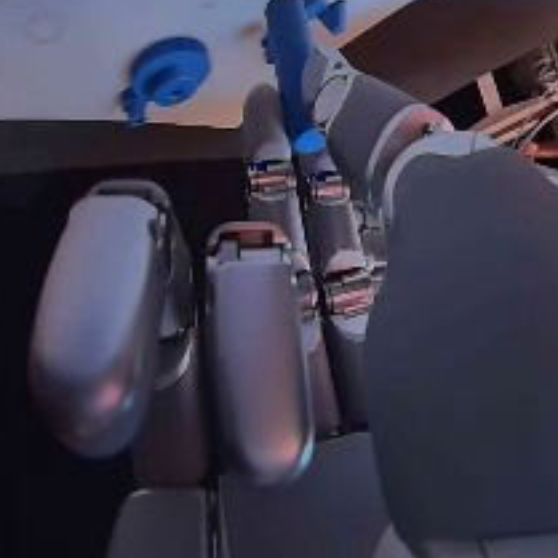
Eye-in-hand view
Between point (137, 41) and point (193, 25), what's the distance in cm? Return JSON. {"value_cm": 4}
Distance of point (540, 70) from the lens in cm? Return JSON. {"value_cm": 123}
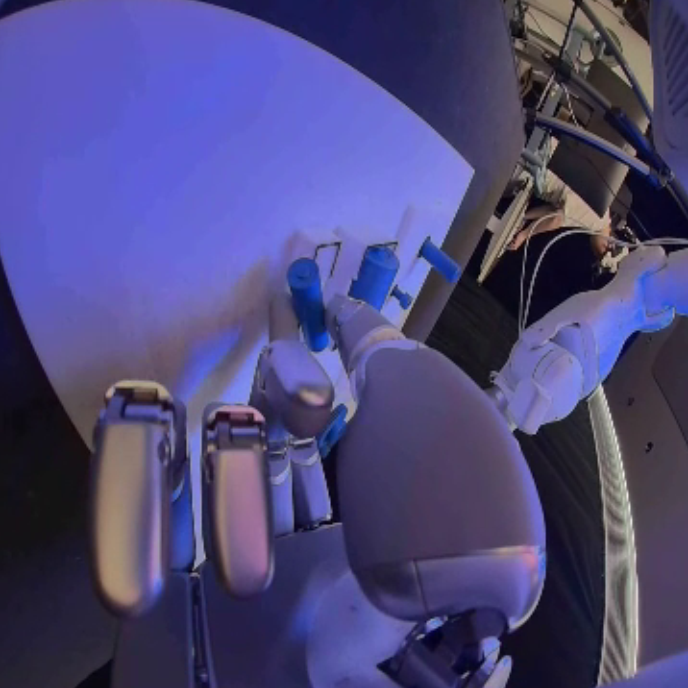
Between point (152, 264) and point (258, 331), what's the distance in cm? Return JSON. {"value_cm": 7}
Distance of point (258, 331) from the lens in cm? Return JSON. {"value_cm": 13}
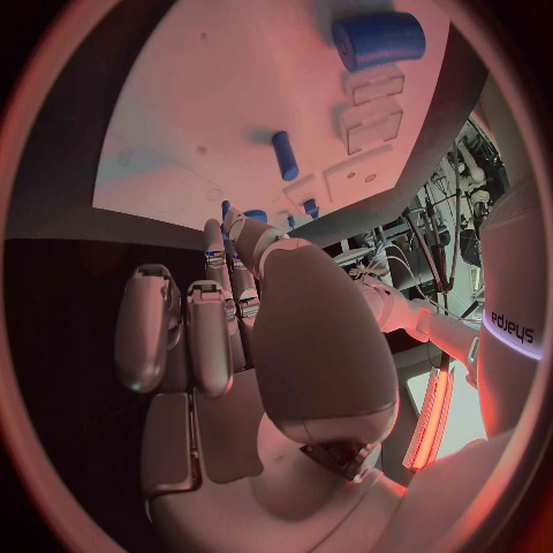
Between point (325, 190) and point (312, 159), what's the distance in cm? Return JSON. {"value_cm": 8}
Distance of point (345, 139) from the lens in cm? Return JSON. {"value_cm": 13}
